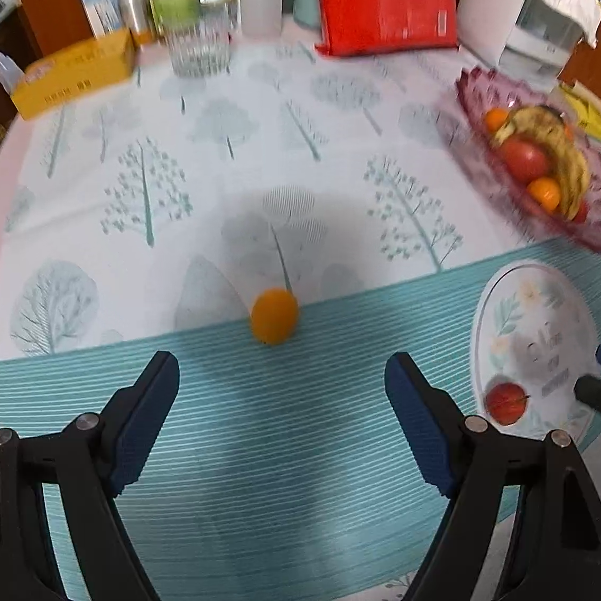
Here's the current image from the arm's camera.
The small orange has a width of 32 mm.
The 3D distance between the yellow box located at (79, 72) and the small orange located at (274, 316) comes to 410 mm.
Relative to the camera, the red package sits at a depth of 317 mm.
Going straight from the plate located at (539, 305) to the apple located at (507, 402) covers 120 mm.
